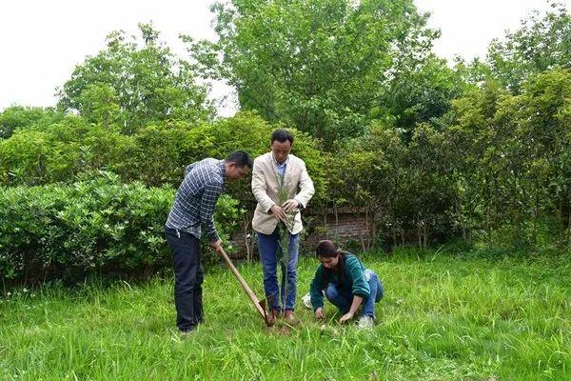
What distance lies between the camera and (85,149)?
809 cm

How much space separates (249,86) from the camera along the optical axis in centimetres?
1664

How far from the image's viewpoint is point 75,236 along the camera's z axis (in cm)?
579

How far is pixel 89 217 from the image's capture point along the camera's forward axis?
593 cm

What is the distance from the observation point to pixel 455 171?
344 inches

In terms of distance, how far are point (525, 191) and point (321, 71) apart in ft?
27.3

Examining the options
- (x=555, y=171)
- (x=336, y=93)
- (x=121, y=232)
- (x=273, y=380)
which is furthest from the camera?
(x=336, y=93)

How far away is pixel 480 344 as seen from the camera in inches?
150

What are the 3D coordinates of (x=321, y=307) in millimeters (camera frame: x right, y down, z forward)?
(314, 1026, 4828)

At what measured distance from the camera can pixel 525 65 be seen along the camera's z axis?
16.4m

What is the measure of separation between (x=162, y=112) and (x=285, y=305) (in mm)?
17083

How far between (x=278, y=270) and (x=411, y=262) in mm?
3335

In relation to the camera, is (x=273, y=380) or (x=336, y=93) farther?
(x=336, y=93)

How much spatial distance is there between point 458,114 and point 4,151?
7380 mm

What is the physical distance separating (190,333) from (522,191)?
5.38m

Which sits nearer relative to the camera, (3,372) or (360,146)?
(3,372)

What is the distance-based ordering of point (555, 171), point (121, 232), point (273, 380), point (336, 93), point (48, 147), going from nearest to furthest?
point (273, 380), point (121, 232), point (555, 171), point (48, 147), point (336, 93)

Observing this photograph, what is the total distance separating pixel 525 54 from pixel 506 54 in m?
3.89

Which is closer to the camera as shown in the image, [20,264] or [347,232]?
[20,264]

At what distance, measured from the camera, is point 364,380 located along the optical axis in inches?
128

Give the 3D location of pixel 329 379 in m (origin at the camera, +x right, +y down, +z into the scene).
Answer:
(0.26, 1.12, 3.25)

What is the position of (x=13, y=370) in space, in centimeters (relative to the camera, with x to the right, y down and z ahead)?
(-166, 110, 336)

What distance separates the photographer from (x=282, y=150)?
4652mm
